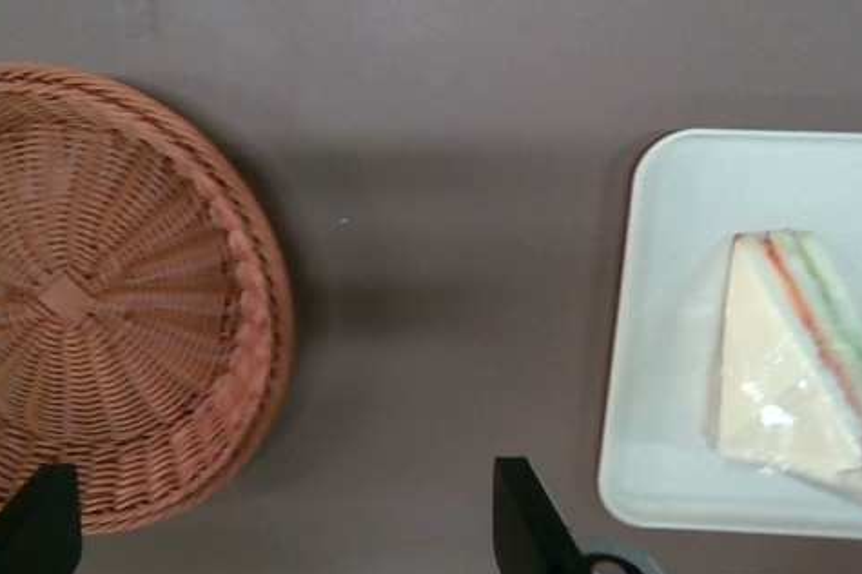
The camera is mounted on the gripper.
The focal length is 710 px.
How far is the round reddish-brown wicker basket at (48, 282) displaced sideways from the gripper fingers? 17.2cm to the left
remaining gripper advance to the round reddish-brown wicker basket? 29.1cm
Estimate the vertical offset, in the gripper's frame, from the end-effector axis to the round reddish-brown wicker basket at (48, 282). 4.2cm down
